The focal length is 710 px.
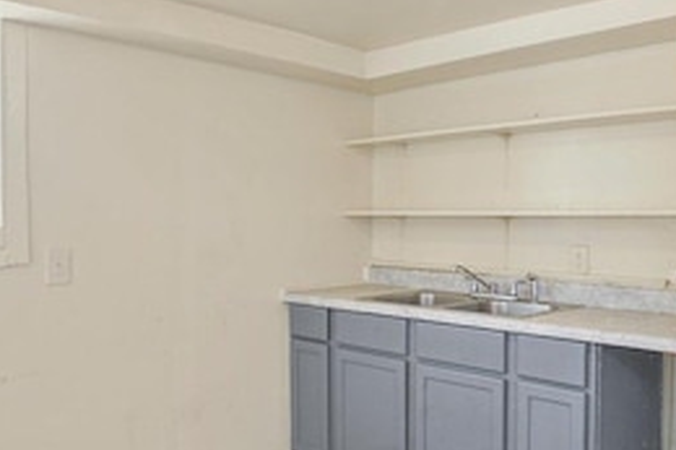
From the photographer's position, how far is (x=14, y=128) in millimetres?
2649

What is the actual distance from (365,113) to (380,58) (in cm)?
48

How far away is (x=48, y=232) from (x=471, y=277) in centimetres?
194

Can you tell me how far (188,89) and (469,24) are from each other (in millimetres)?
1271

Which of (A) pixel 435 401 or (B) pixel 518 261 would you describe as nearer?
(A) pixel 435 401

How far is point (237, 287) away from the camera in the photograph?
3.34 metres

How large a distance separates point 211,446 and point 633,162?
2245 mm

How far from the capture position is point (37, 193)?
271 centimetres

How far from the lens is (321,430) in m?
3.36

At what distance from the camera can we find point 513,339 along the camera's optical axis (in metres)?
2.61

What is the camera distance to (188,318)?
315cm

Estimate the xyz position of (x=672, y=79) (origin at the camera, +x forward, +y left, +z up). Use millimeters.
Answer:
(2876, -1370, 594)

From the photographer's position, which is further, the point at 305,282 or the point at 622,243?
the point at 305,282

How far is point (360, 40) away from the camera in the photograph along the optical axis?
11.1ft

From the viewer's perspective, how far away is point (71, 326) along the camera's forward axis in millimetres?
2794

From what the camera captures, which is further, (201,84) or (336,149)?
(336,149)

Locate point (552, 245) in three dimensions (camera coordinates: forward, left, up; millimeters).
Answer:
(3290, -1008, -99)

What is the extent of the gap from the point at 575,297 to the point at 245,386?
5.19 feet

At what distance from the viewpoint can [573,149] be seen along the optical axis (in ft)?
10.5

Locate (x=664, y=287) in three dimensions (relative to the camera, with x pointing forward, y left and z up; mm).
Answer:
(2877, -1344, -258)

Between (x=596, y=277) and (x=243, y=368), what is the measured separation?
1.68 metres
